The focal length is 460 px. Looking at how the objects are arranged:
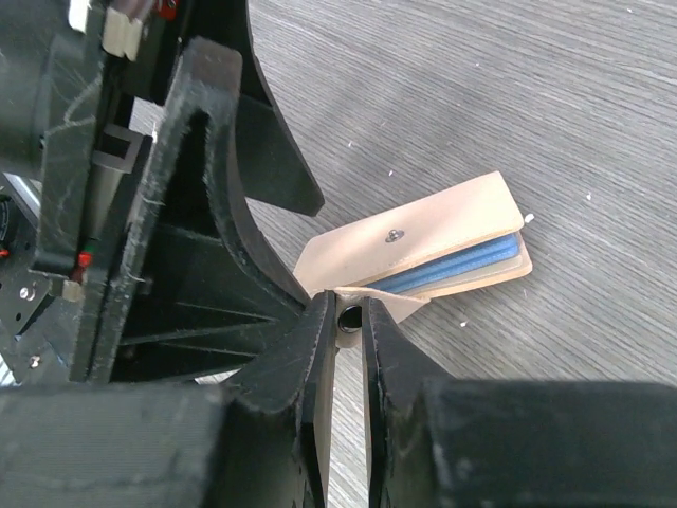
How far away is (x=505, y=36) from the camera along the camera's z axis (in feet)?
0.83

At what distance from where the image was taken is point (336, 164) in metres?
0.28

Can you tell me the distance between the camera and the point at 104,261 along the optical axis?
4.27 inches

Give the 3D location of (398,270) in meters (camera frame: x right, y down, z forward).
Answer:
(0.024, 0.007, 0.183)

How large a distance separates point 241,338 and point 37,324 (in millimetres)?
283

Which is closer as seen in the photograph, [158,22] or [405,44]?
[158,22]

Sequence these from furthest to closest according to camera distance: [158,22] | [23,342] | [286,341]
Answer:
[23,342] → [158,22] → [286,341]

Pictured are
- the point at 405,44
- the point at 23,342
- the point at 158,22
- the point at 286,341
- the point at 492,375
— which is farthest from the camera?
the point at 23,342

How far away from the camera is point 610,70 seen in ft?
0.74

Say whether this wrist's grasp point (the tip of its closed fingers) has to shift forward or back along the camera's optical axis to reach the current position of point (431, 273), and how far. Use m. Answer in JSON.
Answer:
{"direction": "forward", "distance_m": 0.032}

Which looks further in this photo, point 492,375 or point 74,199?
point 492,375

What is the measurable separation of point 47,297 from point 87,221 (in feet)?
0.88

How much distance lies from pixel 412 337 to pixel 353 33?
0.20 metres

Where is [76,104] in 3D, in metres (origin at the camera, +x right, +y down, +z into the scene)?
(-0.060, -0.034, 0.106)

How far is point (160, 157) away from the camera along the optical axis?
3.44 inches

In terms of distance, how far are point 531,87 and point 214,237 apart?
7.93 inches

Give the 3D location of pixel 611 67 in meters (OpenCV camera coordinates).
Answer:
(0.139, -0.095, 0.226)

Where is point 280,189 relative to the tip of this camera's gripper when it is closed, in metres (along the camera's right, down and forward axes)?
(-0.031, -0.049, 0.076)

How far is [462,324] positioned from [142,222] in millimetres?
172

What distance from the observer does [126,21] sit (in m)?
0.10

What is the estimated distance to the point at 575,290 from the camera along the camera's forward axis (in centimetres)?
20.9

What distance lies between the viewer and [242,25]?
0.564ft

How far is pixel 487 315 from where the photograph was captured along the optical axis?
0.22 metres

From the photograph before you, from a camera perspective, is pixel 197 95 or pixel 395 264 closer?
pixel 197 95

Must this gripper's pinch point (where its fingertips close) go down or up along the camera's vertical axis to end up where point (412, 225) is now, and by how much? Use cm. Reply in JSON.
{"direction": "up", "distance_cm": 3.0}

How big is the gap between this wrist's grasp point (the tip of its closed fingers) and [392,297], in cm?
3.0

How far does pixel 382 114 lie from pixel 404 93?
0.02 meters
